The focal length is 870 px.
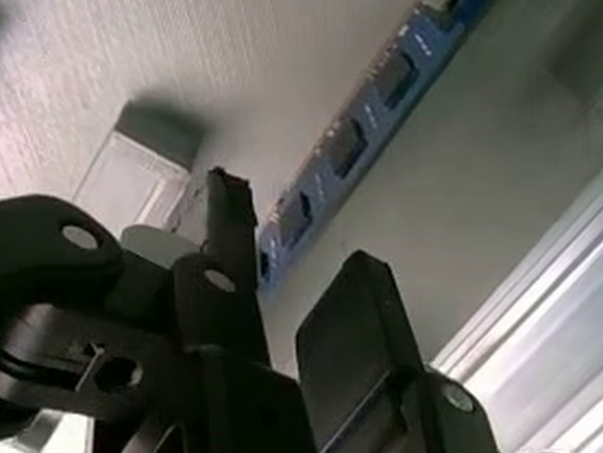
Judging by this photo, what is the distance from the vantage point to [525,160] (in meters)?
0.182

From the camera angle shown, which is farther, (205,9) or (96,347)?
(205,9)

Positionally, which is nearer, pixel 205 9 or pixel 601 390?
pixel 205 9

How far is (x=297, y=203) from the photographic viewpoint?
17.2cm

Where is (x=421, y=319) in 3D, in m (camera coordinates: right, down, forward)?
(0.027, 0.021, 0.198)

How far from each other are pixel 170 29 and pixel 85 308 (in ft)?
0.250

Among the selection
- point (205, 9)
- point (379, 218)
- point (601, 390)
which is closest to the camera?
point (205, 9)

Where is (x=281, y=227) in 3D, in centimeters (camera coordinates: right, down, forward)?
(-0.4, 0.0, 17.5)

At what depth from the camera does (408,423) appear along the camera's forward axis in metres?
0.122

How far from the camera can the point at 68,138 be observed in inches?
6.85

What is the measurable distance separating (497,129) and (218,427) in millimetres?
110

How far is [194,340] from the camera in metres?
0.103

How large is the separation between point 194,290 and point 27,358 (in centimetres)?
2.4

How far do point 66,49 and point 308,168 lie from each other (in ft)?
0.172

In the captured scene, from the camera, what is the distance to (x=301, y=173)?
178 millimetres

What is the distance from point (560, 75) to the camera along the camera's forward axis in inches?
6.61

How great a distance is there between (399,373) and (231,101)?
0.229 feet

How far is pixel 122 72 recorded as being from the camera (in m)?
0.169

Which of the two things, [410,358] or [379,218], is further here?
[379,218]

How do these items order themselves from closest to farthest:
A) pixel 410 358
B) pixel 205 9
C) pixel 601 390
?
1. pixel 410 358
2. pixel 205 9
3. pixel 601 390

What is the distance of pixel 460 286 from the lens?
0.639ft

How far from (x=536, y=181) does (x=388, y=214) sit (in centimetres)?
3.1

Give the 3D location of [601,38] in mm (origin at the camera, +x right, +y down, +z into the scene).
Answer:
(52, -33, 161)
